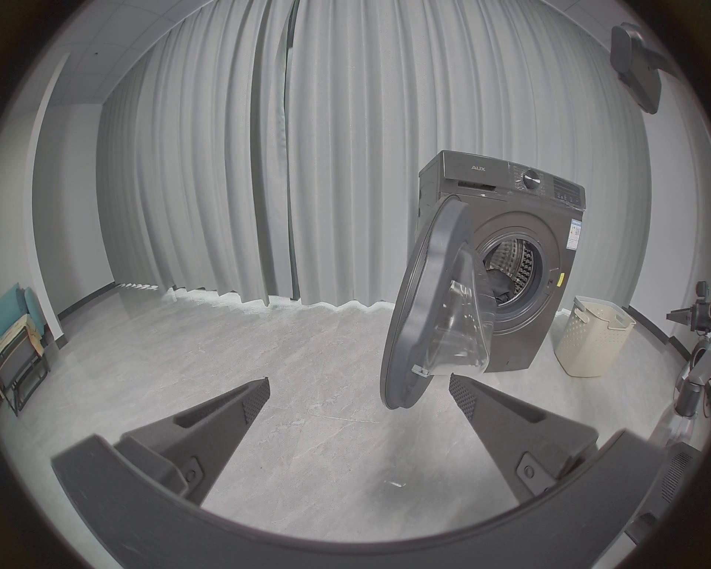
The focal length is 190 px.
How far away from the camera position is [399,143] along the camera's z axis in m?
0.890

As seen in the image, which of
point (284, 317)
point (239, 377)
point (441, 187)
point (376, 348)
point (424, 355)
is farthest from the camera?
point (284, 317)

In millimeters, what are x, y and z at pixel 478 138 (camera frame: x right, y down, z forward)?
(679, -797, 778)

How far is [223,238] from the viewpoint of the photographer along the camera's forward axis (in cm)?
112.8

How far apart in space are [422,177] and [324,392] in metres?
0.983

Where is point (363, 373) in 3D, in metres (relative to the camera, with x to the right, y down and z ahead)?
(0.041, 0.392, 0.801)

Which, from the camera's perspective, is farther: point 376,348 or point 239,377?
point 376,348

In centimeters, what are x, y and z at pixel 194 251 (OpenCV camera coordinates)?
(-122.7, -24.9, 120.1)

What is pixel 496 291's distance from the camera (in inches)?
26.49

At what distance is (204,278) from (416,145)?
171.6cm

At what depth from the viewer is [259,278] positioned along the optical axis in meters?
1.148

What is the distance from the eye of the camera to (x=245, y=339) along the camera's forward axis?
986 mm

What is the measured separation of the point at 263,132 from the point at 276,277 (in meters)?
0.944

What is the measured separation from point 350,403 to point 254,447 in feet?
1.242

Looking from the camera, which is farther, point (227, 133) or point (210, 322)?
point (210, 322)

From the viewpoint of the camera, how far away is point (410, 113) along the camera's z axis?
0.793 metres

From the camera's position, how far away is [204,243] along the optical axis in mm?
1109

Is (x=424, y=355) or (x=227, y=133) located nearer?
(x=424, y=355)

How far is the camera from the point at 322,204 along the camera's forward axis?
1073 millimetres

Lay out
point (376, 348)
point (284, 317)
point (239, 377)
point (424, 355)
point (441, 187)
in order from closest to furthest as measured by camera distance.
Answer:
point (424, 355)
point (441, 187)
point (239, 377)
point (376, 348)
point (284, 317)

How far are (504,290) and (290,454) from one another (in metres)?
0.978

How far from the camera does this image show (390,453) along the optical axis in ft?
1.559

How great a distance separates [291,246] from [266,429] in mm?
1017
